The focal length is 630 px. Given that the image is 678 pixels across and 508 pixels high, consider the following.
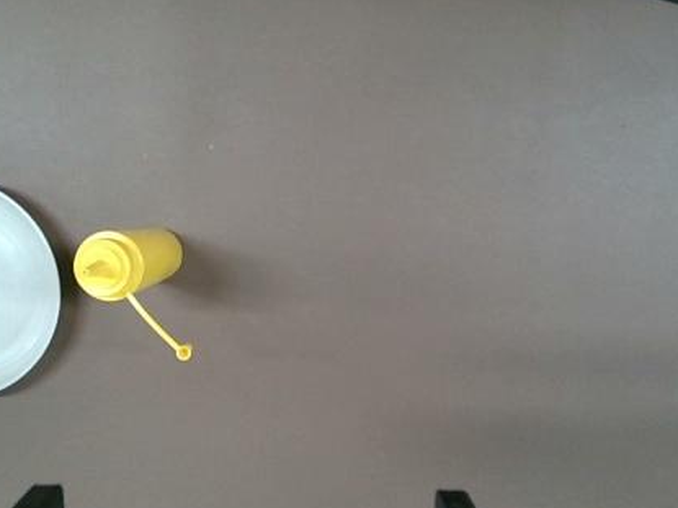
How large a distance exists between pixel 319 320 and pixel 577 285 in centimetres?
22.9

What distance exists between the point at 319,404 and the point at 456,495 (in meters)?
0.438

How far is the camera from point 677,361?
57.8 cm

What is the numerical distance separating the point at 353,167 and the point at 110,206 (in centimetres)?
21.8

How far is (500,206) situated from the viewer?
1.843ft

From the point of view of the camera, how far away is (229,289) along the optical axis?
0.559m

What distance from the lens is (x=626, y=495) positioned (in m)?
0.587

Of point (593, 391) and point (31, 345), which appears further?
point (593, 391)

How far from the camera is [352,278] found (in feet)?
1.842

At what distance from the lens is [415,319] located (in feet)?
1.859

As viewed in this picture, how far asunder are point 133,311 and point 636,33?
1.629ft

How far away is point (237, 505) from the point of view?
576 millimetres

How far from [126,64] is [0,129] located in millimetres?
127

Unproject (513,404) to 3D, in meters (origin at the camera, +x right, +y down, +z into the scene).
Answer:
(0.157, 0.136, 0.576)

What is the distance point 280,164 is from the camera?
55.1 centimetres

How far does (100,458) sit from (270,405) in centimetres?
16.8

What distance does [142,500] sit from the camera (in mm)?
574

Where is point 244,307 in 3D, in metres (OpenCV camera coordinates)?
(-0.085, 0.048, 0.560)

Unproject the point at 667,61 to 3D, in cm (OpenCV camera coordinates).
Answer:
(27.7, -16.3, 55.7)

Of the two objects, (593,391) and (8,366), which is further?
(593,391)
